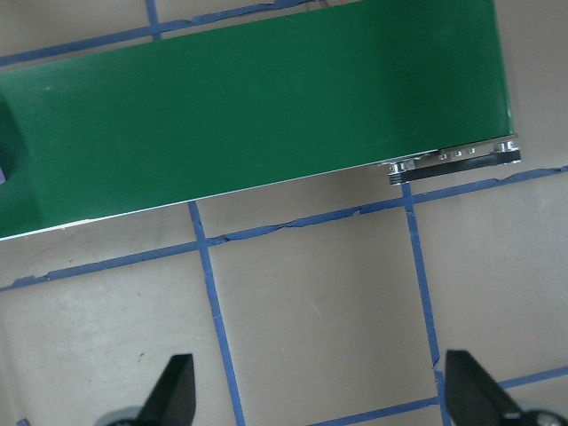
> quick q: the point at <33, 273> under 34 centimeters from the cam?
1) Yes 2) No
2
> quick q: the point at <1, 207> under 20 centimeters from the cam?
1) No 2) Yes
1
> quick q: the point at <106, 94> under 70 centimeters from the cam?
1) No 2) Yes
2
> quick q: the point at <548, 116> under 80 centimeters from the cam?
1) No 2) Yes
2
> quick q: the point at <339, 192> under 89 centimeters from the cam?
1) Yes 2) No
1
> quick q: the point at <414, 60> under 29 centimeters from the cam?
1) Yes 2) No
2
